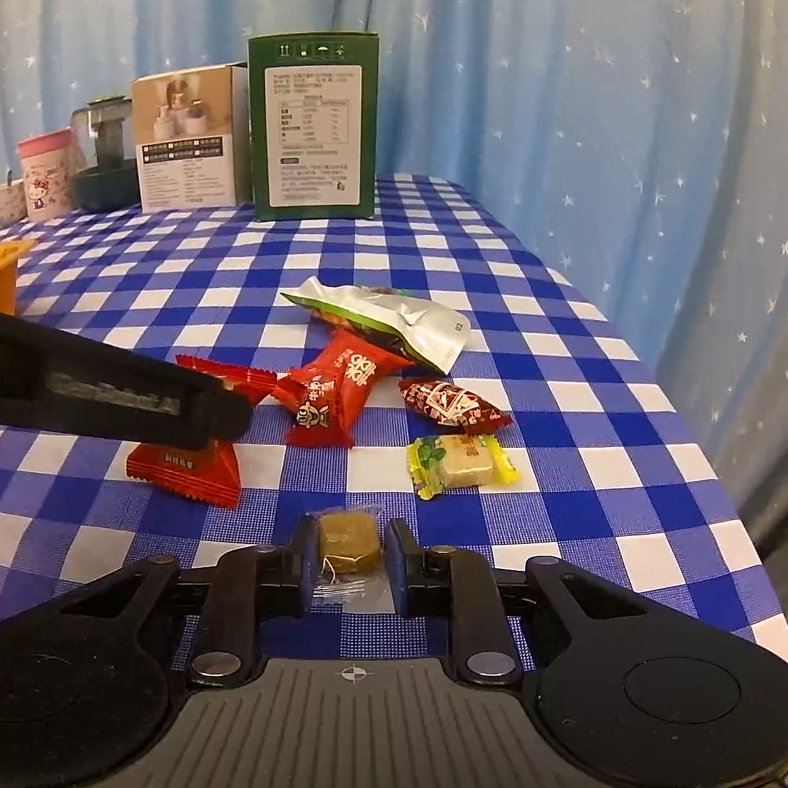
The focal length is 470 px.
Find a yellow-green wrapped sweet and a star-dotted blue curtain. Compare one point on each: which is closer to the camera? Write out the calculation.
Yellow-green wrapped sweet: at (461, 466), depth ~ 19.2 cm
Star-dotted blue curtain: at (605, 141), depth ~ 58.0 cm
Compare the depths: 19.2 < 58.0
Closer to the camera: yellow-green wrapped sweet
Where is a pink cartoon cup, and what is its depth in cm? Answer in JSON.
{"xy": [45, 175], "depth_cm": 52.4}
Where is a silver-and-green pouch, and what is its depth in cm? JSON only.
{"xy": [392, 322], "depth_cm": 26.4}
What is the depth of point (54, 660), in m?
0.050
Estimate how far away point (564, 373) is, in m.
0.264
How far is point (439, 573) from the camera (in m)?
0.094
